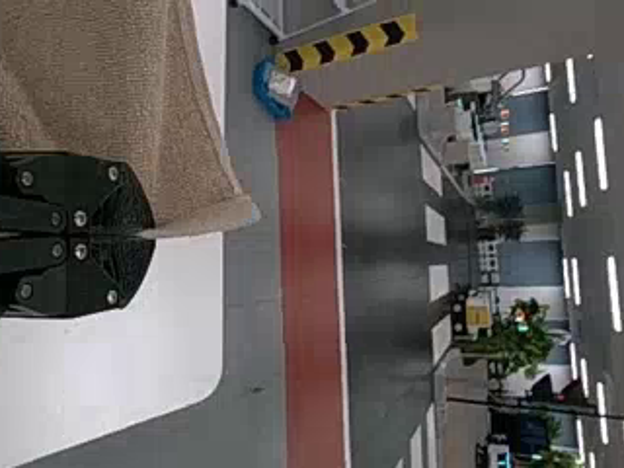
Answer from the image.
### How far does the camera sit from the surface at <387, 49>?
90.5in.

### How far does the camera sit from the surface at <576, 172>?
387.4in.

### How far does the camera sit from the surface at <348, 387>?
124.7in.

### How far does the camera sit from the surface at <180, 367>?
18.4in.

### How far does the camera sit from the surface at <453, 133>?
276.2in.

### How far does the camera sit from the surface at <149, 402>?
16.7in.

